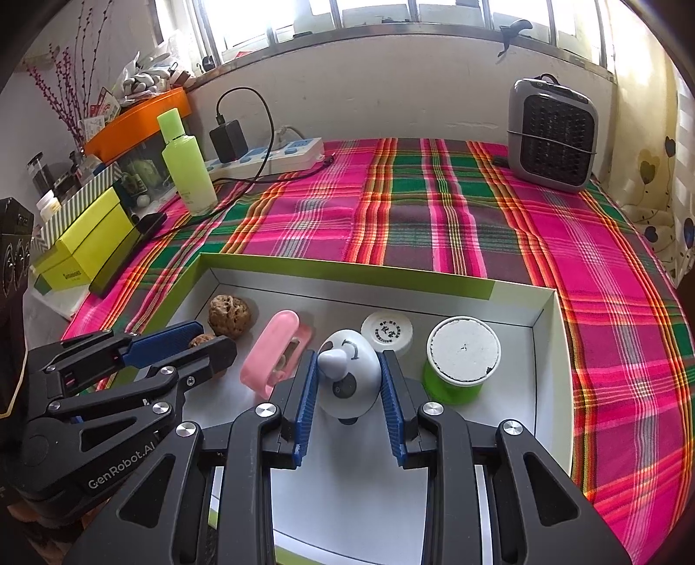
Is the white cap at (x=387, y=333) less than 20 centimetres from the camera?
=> Yep.
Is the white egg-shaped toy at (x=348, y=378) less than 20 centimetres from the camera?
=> Yep.
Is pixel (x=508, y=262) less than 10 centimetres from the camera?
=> Nope.
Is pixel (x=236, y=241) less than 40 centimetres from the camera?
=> Yep.
